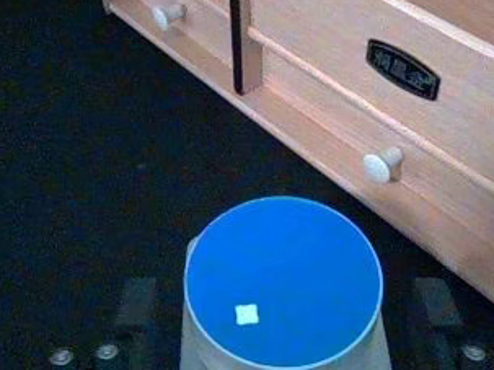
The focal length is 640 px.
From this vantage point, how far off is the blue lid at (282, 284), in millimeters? 172
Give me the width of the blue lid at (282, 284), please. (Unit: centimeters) 5.3
